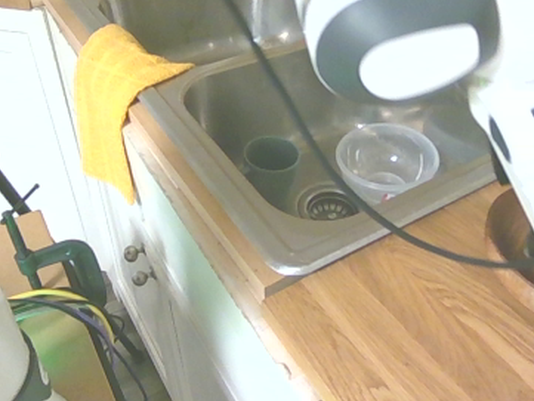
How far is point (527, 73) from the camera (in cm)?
37.0
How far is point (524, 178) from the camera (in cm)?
37.7
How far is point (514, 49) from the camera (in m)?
0.359
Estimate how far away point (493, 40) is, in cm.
33.4
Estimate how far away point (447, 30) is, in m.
0.319
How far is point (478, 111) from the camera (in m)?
0.402
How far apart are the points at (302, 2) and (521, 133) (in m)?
0.162
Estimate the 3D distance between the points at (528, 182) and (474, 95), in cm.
6.7
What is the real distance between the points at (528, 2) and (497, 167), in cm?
26.0
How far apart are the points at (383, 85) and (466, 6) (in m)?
0.064
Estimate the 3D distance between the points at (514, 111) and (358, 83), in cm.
11.0
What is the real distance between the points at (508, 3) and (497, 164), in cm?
25.7
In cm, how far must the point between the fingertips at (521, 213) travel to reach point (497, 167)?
4.7
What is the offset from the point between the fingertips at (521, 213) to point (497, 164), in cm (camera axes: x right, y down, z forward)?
-1.9, -4.5, 0.9
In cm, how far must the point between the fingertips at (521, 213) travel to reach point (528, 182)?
18.6
